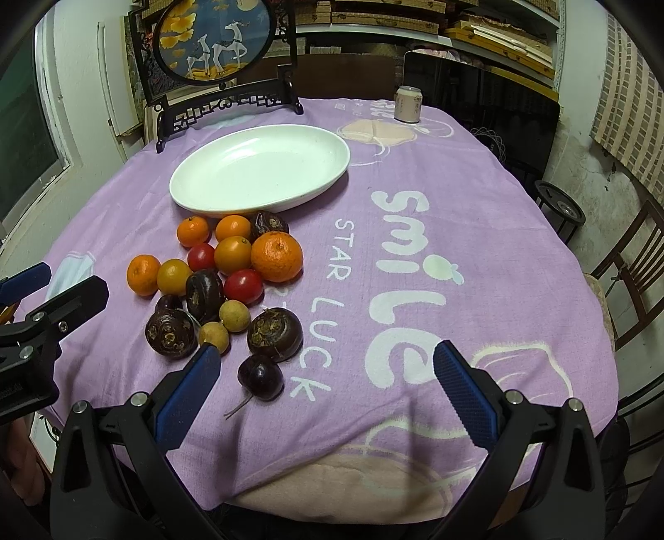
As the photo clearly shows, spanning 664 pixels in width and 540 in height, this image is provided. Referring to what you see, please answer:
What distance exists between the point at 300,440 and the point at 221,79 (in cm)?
72.6

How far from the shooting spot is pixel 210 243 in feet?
0.848

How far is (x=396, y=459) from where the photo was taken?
12.3 cm

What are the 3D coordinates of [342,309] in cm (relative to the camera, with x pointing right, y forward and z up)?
(1.1, 20.7, -3.1)

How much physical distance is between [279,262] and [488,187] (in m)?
0.339

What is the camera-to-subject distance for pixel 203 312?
181 millimetres

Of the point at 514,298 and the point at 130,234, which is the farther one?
the point at 130,234

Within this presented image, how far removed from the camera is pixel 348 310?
8.12 inches

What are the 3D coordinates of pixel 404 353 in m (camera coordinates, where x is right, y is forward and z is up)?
(0.057, 0.178, -0.062)

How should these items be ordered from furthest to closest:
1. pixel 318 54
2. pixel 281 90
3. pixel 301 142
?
pixel 318 54 > pixel 281 90 > pixel 301 142

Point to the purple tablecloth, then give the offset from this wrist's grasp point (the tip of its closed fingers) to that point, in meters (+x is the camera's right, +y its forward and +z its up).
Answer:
(415, 175), offset (0.127, 0.213, 0.178)

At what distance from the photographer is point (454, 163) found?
0.373m

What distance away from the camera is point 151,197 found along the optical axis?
1.075 ft

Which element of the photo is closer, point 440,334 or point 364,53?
point 440,334

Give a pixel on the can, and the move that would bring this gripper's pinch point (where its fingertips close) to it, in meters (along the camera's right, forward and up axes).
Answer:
[409, 104], offset (0.190, 0.360, 0.430)

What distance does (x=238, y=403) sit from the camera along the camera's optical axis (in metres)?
0.152

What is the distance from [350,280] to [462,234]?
14.7 centimetres

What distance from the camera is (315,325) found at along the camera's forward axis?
198 mm

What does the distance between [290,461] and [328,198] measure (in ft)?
0.909
